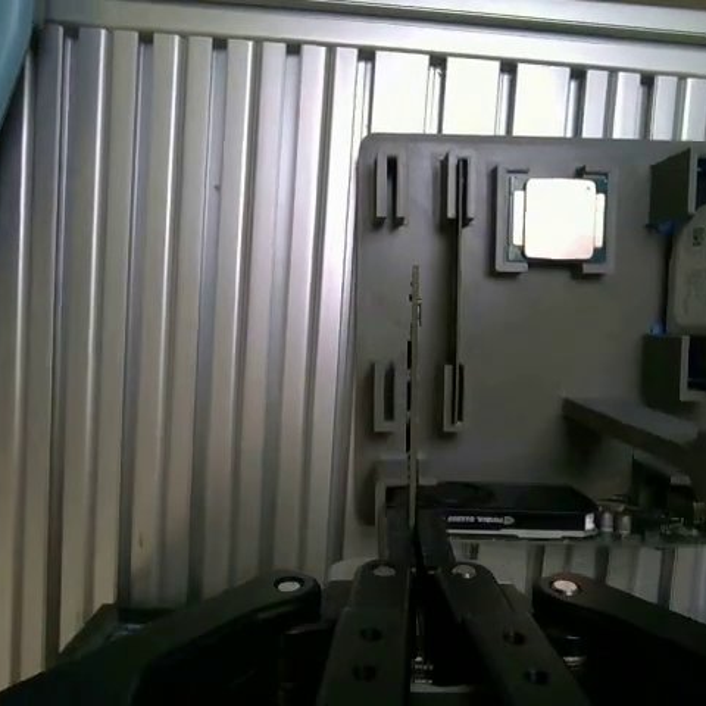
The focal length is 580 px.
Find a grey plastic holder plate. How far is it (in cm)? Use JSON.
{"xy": [547, 331], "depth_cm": 32.1}
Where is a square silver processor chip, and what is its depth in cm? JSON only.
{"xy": [558, 214], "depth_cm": 30.4}
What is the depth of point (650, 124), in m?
0.326
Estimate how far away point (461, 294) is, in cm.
31.8
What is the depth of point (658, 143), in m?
0.318
